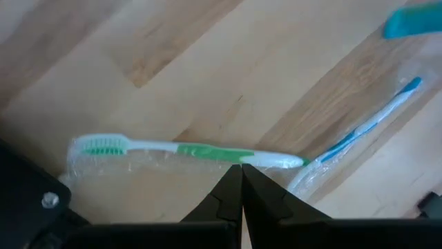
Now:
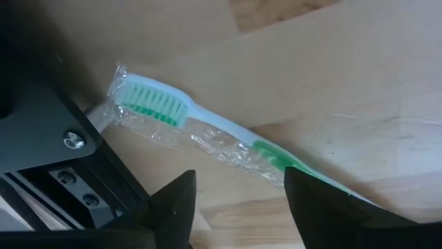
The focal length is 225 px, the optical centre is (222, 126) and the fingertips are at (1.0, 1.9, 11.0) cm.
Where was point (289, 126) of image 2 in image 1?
[194, 128]
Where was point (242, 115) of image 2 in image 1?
[162, 134]
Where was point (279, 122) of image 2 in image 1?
[187, 128]
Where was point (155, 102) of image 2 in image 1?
[103, 146]
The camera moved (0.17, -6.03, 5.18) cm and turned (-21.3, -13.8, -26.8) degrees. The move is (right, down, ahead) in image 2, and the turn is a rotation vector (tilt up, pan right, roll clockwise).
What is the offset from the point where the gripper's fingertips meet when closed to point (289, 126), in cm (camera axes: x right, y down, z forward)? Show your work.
Same point in image 1: (194, 128)
Lens distortion: small
With the camera's turn undone = (194, 128) rotated by (21.3, 13.8, 26.8) degrees = (270, 42)
Shift in y = 42 - 126 = -84 px
Pixels from centre = 42 - 126 = -84 px
Depth = (focal length * move down - pixels from centre * move ahead) / shift = (225 * (-6.03) - (-84) * 5.18) / (-84) = (-1356.75 - (-435.12)) / (-84) = -921.63 / (-84) = 11.0 cm
Right of the camera = (x - centre x) * depth / focal length = (289 - 222) * 11.0 / 225 = 3.3 cm
Down from the camera = (y - centre y) * depth / focal length = (126 - 126) * 11.0 / 225 = 0.0 cm
From the fingertips = (right, down, depth) - fingertips = (3.3, 0.0, 11.0) - (1.0, 1.9, 11.0) = (2.3, -1.9, 0.0) cm
Is that point where the fingertips would close? maybe
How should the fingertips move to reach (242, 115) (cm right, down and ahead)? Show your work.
Same point in image 1: (162, 134)
Lens distortion: small
With the camera's turn undone = (162, 134) rotated by (21.3, 13.8, 26.8) degrees = (237, 34)
Shift in y = 34 - 115 = -81 px
Pixels from centre = 34 - 126 = -92 px
Depth = (focal length * move down - pixels from centre * move ahead) / shift = (225 * (-6.03) - (-92) * 5.18) / (-81) = (-1356.75 - (-476.56)) / (-81) = -880.19 / (-81) = 10.9 cm
Right of the camera = (x - centre x) * depth / focal length = (242 - 222) * 10.9 / 225 = 1.0 cm
Down from the camera = (y - centre y) * depth / focal length = (115 - 126) * 10.9 / 225 = -0.5 cm
From the fingertips = (right, down, depth) - fingertips = (1.0, -0.5, 10.9) - (1.0, 1.9, 11.0) = (0.0, -2.4, -0.1) cm
Is that point where the fingertips would close? no
